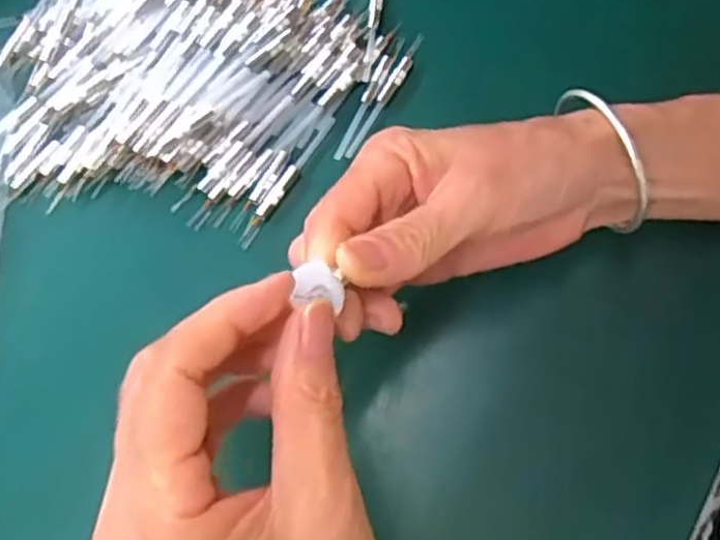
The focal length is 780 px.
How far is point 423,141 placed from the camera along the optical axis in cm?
28.6

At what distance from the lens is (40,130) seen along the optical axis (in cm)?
37.5

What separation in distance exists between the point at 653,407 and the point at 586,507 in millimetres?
52

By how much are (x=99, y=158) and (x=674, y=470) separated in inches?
11.30

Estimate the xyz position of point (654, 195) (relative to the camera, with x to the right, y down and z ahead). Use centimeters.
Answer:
(12.0, -3.2, 31.2)

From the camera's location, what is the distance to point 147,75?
1.211 ft

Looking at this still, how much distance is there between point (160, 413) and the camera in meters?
0.208

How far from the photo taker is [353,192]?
10.90 inches

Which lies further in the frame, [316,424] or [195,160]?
[195,160]

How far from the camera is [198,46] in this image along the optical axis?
367 mm

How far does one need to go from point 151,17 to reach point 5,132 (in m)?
0.087

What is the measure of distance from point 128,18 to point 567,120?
0.223 m

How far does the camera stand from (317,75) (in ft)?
1.229

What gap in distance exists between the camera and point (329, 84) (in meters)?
0.375

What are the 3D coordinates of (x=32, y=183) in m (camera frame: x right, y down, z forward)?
(-0.152, -0.043, 0.372)

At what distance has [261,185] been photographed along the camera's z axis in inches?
14.42

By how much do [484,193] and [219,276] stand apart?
147 millimetres

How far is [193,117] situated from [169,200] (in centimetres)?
4.0

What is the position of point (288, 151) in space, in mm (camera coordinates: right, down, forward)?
(-34, -58, 372)
